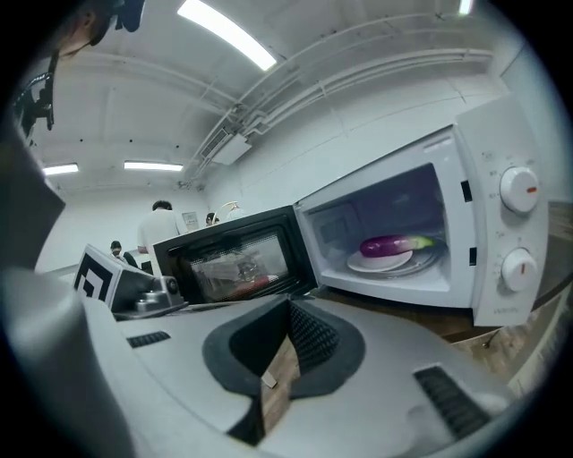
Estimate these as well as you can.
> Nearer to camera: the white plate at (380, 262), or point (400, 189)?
The white plate at (380, 262), it seems.
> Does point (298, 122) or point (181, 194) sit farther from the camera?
I think point (181, 194).
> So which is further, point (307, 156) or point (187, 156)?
The more distant is point (187, 156).
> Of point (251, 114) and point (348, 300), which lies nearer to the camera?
It looks like point (348, 300) is nearer.
